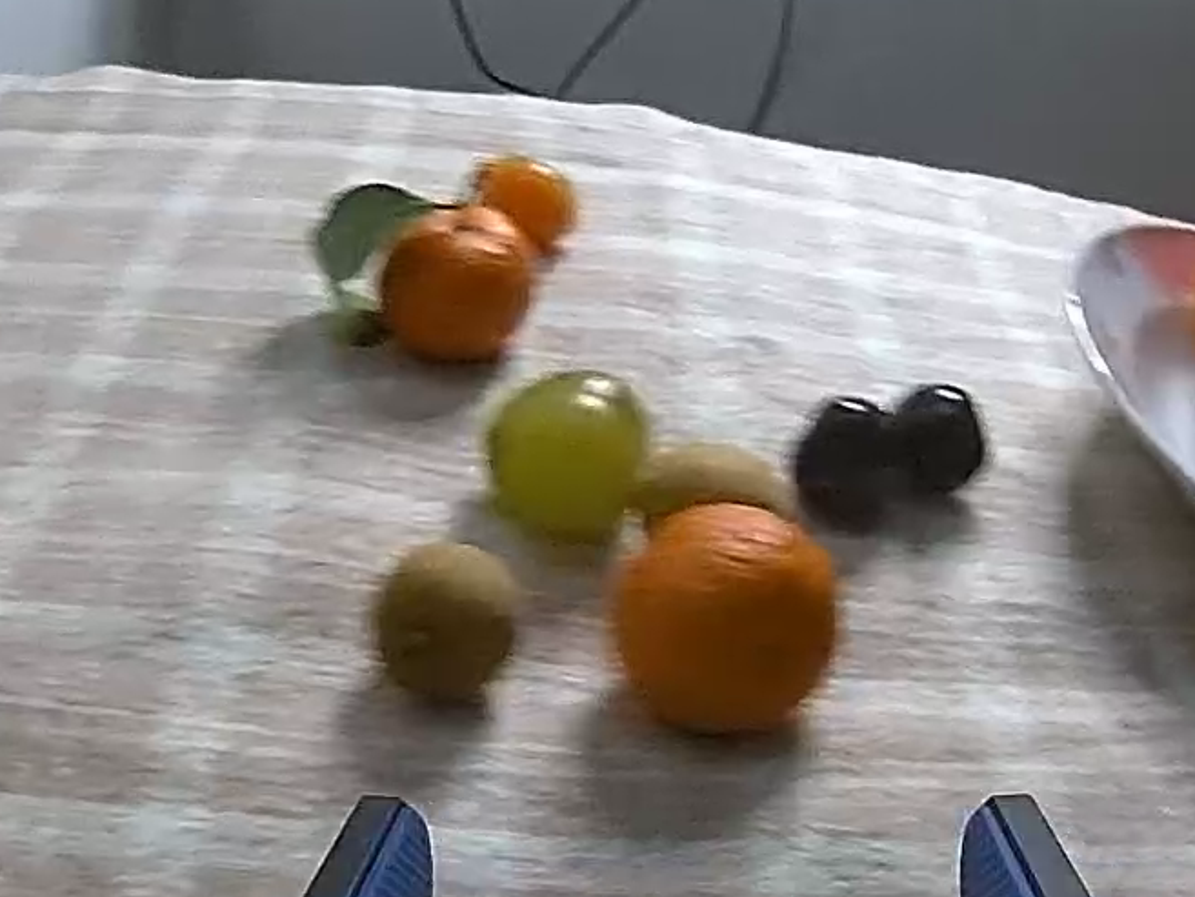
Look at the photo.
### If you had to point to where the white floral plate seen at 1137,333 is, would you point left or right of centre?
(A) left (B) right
B

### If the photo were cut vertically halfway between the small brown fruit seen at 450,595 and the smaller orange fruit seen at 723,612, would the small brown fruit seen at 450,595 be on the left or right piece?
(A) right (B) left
B

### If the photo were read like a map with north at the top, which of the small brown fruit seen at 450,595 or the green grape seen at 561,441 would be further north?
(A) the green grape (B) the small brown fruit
A

